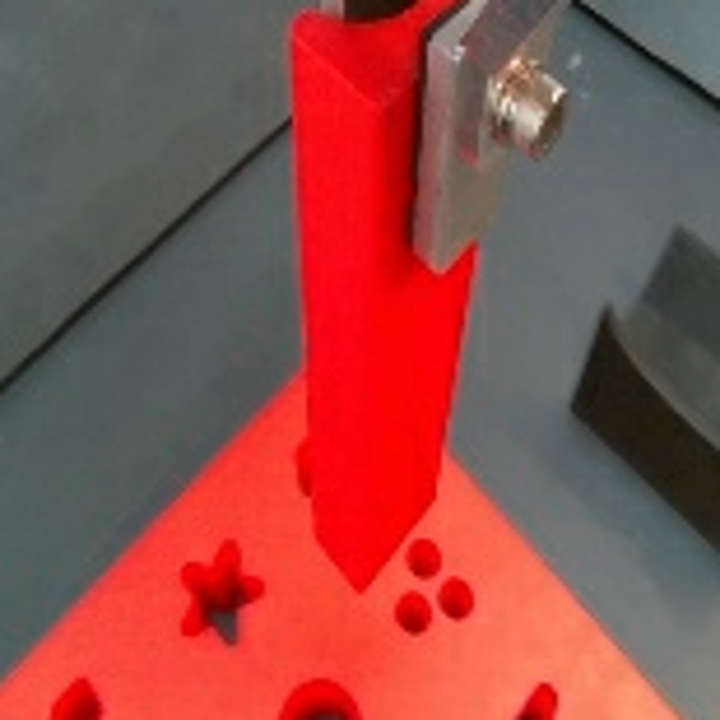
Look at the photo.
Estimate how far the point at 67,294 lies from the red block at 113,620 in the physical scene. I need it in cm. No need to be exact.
18 cm.
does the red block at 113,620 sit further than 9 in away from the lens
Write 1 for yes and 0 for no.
1
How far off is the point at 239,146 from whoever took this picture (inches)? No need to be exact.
20 in.
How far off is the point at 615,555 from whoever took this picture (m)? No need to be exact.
0.39 m.
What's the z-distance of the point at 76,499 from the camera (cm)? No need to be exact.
40 cm.
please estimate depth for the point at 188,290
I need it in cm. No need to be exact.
46 cm.
